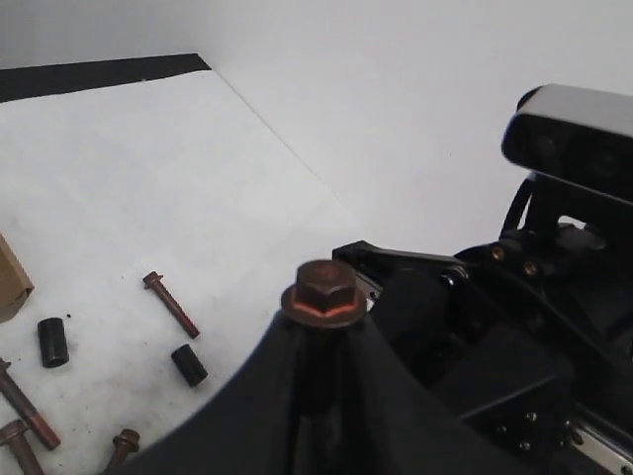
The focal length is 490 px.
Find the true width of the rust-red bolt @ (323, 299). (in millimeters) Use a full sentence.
The rust-red bolt @ (323, 299) has a width of 18 mm.
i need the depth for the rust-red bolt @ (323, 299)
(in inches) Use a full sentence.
Along the camera's viewing axis, the rust-red bolt @ (323, 299) is 4.0 in out.
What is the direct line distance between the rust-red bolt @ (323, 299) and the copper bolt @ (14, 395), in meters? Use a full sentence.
From the rust-red bolt @ (323, 299) to the copper bolt @ (14, 395) it is 0.330 m.
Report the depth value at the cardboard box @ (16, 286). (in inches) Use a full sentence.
From where the picture was taken, the cardboard box @ (16, 286) is about 14.0 in away.
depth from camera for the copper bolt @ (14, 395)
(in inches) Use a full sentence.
The depth of the copper bolt @ (14, 395) is 13.2 in.
